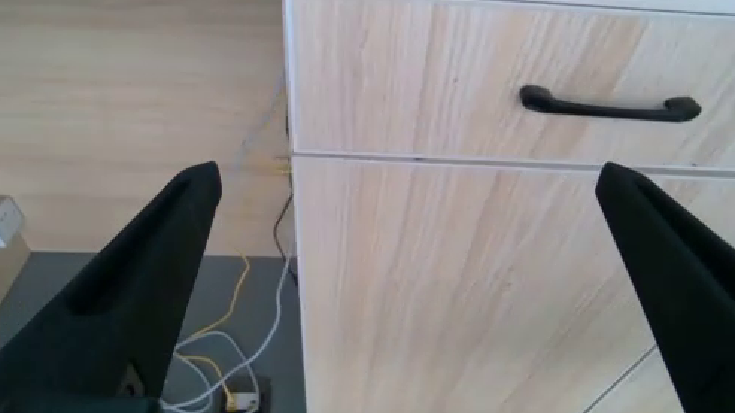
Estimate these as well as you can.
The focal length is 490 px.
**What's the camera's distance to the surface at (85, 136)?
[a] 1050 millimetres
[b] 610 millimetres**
[a]

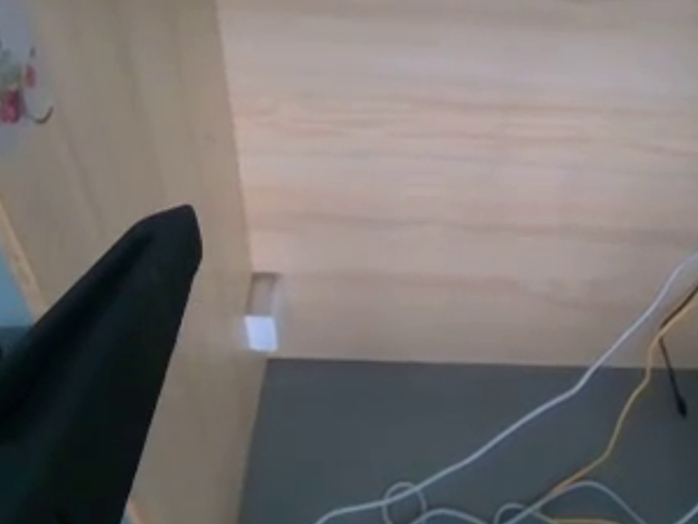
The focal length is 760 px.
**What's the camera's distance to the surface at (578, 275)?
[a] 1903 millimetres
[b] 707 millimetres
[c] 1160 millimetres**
[c]

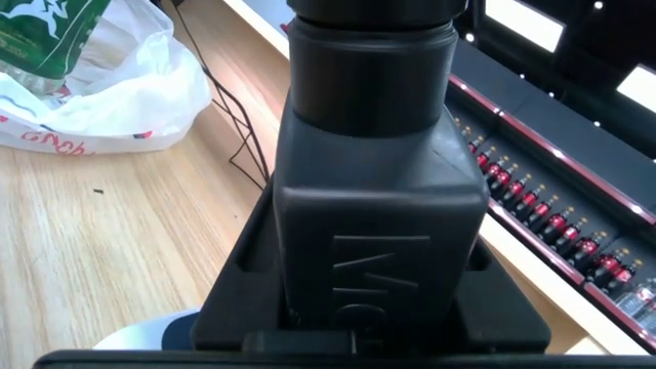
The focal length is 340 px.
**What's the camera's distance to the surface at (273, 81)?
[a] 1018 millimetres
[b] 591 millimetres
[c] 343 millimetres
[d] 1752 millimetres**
[b]

